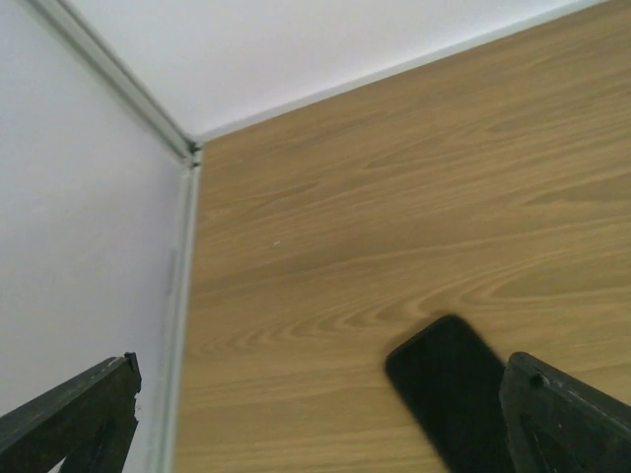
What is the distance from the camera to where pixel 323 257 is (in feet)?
1.235

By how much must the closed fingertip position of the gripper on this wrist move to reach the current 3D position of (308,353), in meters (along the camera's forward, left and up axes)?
(0.240, 0.006, -0.064)

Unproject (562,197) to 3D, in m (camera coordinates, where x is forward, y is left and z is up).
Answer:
(0.321, -0.208, 0.036)

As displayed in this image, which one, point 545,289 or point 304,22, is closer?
point 545,289

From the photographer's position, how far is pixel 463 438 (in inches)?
10.30

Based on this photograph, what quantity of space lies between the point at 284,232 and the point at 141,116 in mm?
264

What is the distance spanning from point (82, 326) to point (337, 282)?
0.238 metres

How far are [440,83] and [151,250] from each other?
38.8cm

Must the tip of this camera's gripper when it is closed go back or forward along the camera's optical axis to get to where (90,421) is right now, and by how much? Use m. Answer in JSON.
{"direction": "back", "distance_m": 0.019}

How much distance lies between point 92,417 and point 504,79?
1.494 feet

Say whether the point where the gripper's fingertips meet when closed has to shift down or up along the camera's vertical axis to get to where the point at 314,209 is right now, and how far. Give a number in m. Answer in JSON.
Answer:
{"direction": "up", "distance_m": 0.067}

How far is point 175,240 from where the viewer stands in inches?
19.38

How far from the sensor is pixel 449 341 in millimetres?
294

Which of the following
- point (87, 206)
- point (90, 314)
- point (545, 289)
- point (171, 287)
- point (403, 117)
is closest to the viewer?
point (545, 289)

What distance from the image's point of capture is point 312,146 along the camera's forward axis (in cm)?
45.5

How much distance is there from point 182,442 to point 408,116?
1.288 feet

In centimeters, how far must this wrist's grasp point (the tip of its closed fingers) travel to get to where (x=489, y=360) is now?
22.9

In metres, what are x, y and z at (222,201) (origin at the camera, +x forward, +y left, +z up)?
(0.465, 0.110, 0.047)

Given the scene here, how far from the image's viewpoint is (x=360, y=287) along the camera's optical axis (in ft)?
1.141

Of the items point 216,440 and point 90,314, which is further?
point 90,314

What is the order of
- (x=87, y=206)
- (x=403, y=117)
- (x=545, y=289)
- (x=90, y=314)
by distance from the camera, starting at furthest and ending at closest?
(x=403, y=117) > (x=87, y=206) > (x=90, y=314) > (x=545, y=289)

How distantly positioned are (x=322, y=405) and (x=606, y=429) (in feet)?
0.897

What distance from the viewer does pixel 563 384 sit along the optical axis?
7.3cm

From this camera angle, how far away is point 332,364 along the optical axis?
1.060 feet

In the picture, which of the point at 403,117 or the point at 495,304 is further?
the point at 403,117

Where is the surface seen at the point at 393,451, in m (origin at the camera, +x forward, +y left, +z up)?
(0.277, -0.058, -0.153)

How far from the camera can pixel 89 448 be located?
81mm
